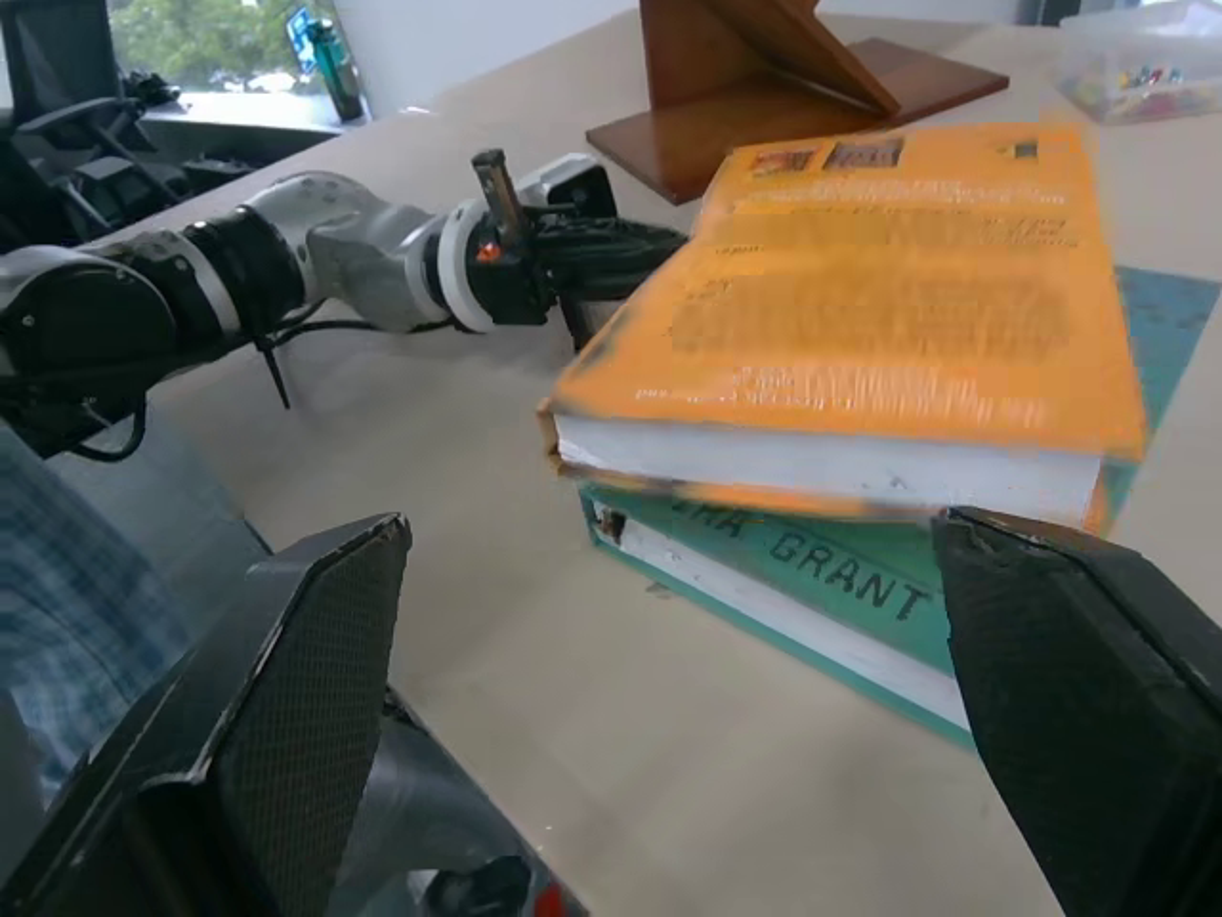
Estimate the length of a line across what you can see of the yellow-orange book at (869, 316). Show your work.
Real size ≈ 15.1 cm
Opposite edges: (626, 305), (1125, 328)
Size in the image = sqrt((1125 - 626)^2 + (328 - 305)^2) = 500 px
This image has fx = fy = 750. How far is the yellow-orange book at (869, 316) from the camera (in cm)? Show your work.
Depth = focal length * real size / size in the image = 750 * 15.1 / 500 = 22.6 cm
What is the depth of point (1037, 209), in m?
0.252
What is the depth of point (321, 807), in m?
0.070
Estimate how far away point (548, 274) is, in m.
0.334
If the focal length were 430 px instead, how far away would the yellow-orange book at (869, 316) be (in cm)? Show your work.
Depth = focal length * real size / size in the image = 430 * 15.1 / 500 = 13.0 cm
